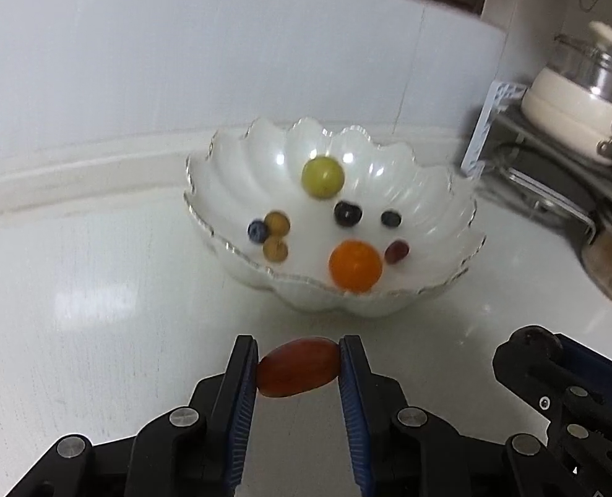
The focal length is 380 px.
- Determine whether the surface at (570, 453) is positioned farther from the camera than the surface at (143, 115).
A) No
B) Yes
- A) No
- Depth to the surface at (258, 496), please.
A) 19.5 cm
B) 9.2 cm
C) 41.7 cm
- A) 19.5 cm
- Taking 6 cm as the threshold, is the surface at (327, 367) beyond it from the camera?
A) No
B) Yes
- B) Yes
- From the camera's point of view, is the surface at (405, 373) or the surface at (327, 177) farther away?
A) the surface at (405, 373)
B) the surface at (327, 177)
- B) the surface at (327, 177)
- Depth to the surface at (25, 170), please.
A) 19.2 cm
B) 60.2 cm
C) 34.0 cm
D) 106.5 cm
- C) 34.0 cm
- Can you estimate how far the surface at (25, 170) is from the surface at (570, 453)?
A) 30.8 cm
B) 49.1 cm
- B) 49.1 cm
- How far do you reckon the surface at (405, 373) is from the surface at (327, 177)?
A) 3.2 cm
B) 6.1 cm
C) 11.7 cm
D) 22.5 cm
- D) 22.5 cm
